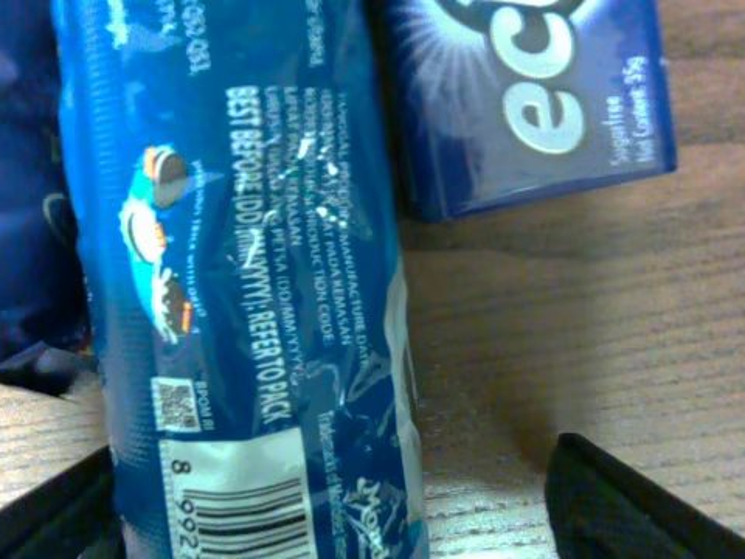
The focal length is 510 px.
gripper to the blue Eclipse gum pack at [531, 87] move?? left right up down fwd back
Measure in centimeters. Answer: Right by 2.6 centimeters, up by 6.5 centimeters and forward by 0.5 centimeters
